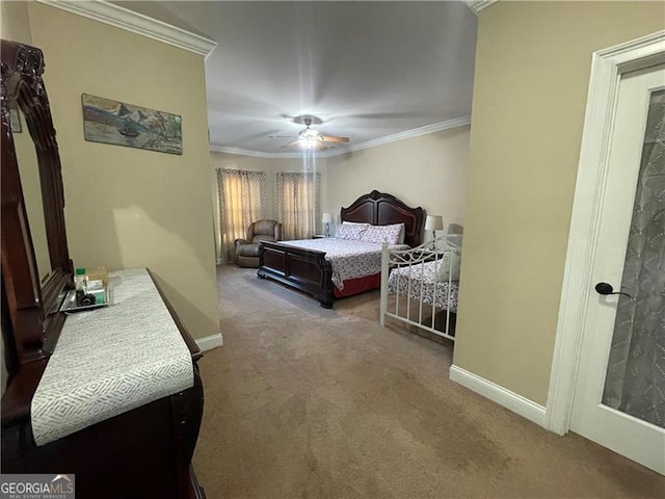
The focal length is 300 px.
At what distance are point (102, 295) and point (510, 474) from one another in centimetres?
213

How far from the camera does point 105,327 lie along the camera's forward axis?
3.46 feet

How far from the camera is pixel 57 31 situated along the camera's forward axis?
184 cm

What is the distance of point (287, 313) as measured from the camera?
362 cm

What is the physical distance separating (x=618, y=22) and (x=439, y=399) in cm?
228

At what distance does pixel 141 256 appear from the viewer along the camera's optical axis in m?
2.25

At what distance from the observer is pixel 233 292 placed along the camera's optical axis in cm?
444

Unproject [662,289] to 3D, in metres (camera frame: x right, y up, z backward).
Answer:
(1.62, -0.20, -1.46)

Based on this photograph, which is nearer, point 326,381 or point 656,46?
point 656,46

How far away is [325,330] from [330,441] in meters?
1.48

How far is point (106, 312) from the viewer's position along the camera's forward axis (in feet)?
3.97

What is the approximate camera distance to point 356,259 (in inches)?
161

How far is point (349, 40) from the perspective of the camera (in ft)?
7.55

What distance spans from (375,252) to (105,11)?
3.58 metres

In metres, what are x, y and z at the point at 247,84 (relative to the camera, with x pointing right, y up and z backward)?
(-0.88, 1.72, -3.11)

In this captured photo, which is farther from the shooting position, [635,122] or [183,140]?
[183,140]

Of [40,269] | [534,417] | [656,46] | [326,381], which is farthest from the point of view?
[326,381]

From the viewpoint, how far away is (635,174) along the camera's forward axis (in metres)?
1.47

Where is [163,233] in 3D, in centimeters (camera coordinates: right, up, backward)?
(-133, 13, -234)

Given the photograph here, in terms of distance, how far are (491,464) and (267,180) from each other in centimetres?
660

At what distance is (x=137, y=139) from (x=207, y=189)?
1.95 ft

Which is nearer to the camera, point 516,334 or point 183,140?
point 516,334

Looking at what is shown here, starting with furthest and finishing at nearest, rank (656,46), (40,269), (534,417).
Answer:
1. (534,417)
2. (656,46)
3. (40,269)
